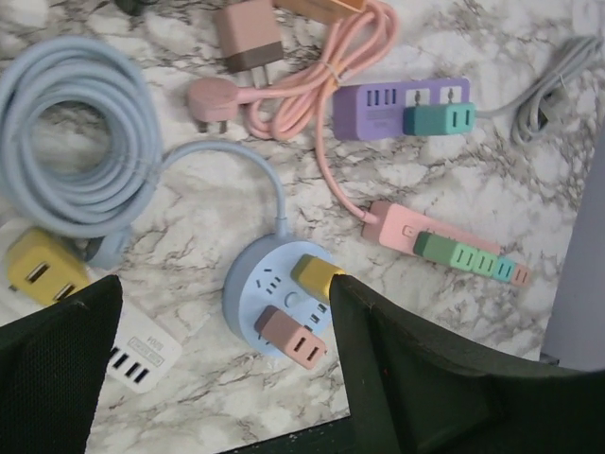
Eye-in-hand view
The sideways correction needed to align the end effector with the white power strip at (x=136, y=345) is 7.2cm left.
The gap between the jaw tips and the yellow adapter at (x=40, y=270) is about 11.7cm.
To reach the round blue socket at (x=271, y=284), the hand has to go right.
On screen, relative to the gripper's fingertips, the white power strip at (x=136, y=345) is lower.
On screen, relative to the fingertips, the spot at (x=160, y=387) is lower.
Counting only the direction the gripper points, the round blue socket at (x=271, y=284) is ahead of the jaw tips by 10.8cm.
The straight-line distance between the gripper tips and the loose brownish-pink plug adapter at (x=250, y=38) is 21.3cm.
